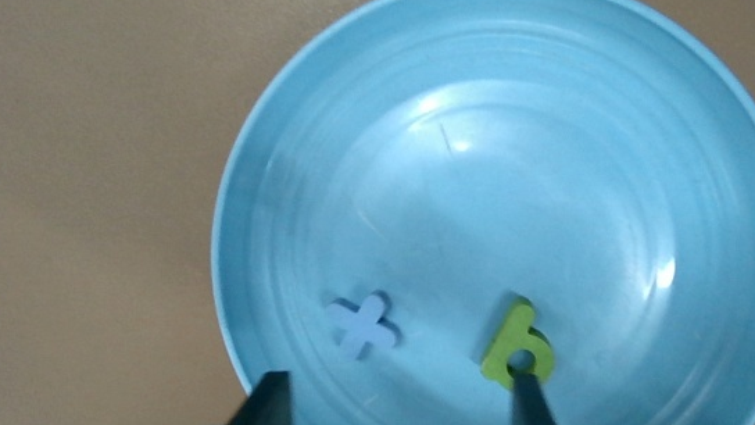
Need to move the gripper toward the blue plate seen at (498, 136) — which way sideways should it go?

right

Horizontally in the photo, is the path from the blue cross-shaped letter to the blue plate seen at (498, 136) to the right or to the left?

right

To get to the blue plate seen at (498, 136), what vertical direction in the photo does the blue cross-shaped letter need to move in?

up

